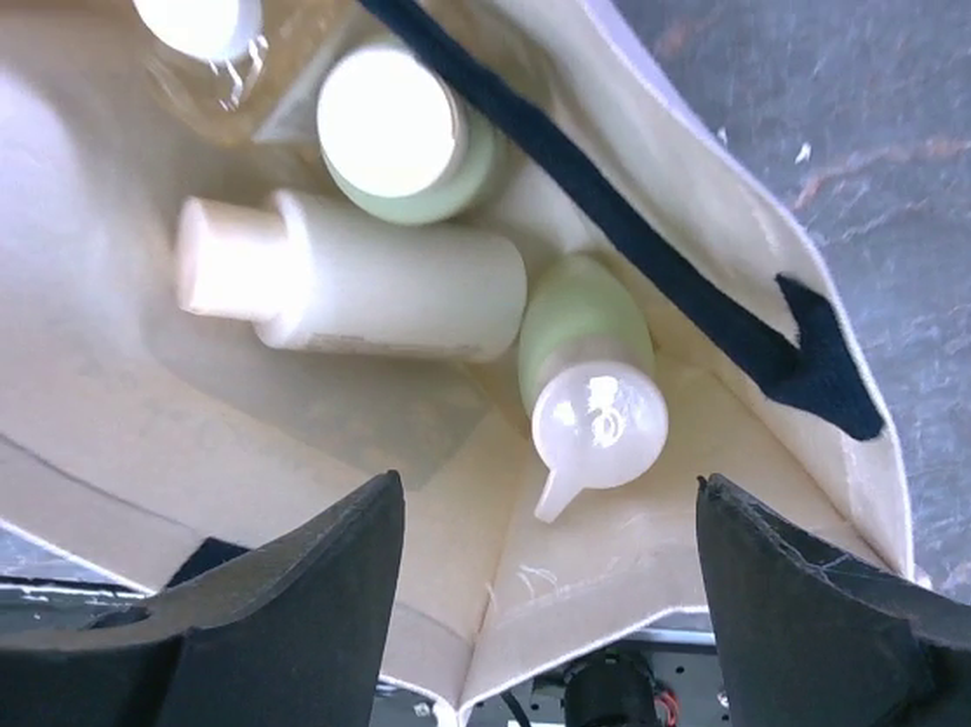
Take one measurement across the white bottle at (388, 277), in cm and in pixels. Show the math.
Physical size ~ 15.3 cm
Endpoints: (178, 261), (525, 289)
Apparent size = sqrt((525 - 178)**2 + (289 - 261)**2) = 348 px
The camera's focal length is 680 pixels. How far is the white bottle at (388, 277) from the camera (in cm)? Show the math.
Distance from the camera = focal length * physical size / apparent size = 680 * 15.3 / 348 = 29.9 cm
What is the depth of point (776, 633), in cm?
9.5
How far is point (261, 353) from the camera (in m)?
0.295
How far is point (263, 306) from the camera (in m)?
0.279
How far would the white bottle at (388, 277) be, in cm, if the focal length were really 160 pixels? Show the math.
Distance from the camera = focal length * physical size / apparent size = 160 * 15.3 / 348 = 7.0 cm
